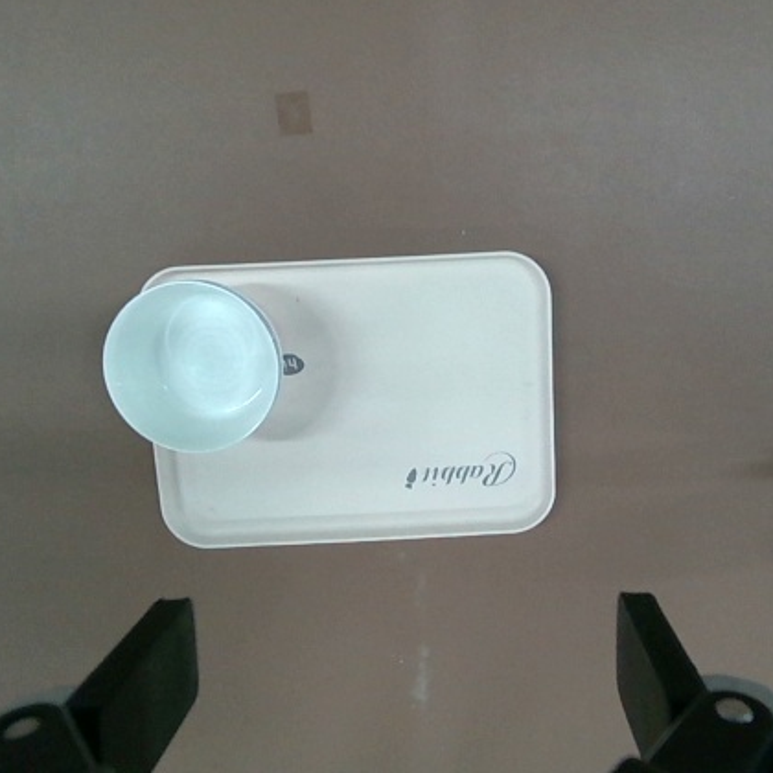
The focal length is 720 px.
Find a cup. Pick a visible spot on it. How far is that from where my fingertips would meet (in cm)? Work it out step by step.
Where the fingertips would meet: pixel (410, 609), depth ≈ 16.4 cm
Cup: pixel (194, 350), depth ≈ 51.9 cm
Forward = object depth − fingertip depth = 51.9 − 16.4 = 35.5 cm
Right of the fingertips ≈ -18.0 cm
Down from the fingertips ≈ -5.4 cm
Distance = √(forward² + right² + down²) = √(35.5² + (-18.0)² + (-5.4)²) = 40.2 cm
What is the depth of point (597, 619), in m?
0.586
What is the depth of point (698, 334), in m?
0.547
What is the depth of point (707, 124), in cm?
52.0
